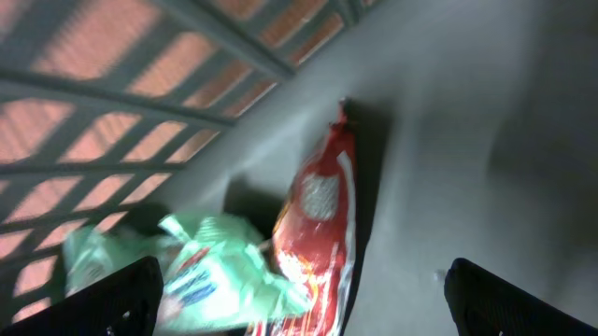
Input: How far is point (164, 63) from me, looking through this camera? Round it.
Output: 9 cm
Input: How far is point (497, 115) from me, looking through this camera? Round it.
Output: 13 cm
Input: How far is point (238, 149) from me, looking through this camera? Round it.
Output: 16 cm
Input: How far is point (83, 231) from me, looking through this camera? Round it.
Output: 15 cm
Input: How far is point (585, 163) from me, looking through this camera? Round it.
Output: 12 cm
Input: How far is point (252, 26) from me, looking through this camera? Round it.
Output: 9 cm
